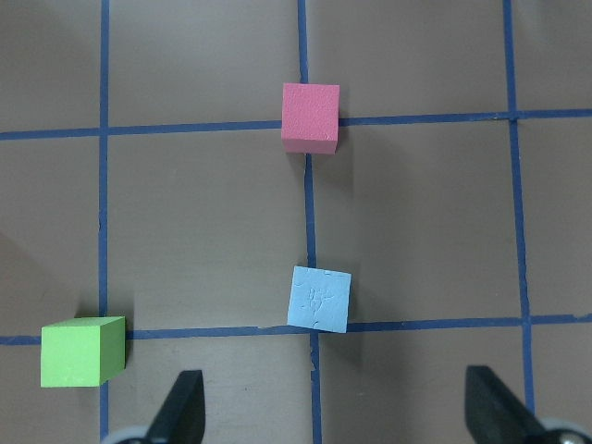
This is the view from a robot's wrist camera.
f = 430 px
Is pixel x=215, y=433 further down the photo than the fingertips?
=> Yes
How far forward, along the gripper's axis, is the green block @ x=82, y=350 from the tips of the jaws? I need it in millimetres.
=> ~256 mm
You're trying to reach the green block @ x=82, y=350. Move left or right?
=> Left
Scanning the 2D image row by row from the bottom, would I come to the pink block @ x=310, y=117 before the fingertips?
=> No
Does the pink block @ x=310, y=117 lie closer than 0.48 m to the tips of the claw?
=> Yes
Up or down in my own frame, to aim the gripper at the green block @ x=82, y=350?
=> Down
